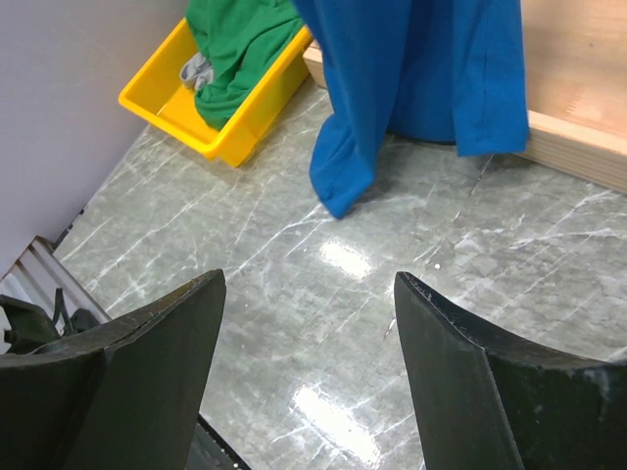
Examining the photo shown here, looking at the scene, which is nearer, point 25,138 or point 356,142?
point 356,142

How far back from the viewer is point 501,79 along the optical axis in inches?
13.03

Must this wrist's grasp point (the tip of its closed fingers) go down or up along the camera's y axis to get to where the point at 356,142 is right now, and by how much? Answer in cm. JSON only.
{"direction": "up", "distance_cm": 10.7}

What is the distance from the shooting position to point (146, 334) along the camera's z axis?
0.086 meters

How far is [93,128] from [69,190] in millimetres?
108

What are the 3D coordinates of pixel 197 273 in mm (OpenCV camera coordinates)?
(-151, 50, 471)

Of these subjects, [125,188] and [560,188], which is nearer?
[560,188]

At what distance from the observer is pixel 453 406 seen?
0.274 feet

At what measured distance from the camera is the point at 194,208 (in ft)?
1.694

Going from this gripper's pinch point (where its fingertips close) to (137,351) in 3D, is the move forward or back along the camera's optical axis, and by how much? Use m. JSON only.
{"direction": "back", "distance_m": 0.067}

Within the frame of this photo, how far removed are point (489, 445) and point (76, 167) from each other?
702 millimetres

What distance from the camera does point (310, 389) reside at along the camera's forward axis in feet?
1.205

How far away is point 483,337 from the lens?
0.275ft

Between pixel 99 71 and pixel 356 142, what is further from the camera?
pixel 99 71

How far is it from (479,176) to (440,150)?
0.174ft

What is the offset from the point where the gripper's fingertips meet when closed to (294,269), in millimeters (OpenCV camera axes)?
(-24, 22, 275)

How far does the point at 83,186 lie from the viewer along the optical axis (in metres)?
0.630

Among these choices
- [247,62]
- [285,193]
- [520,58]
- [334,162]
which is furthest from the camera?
[247,62]

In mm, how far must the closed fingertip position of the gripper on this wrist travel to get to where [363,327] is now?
239

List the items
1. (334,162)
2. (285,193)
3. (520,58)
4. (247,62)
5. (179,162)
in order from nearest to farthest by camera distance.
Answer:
(520,58) < (334,162) < (285,193) < (247,62) < (179,162)

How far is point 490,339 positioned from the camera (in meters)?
0.082

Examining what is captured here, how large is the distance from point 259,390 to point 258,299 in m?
0.094

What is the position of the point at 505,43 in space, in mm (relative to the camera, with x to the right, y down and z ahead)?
(155, -159, 320)

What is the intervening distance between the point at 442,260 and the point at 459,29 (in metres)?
0.205

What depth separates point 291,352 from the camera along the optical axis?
1.274ft

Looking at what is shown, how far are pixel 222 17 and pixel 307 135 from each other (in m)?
0.239

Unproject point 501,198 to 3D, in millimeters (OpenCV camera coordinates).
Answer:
(175, -33, 372)
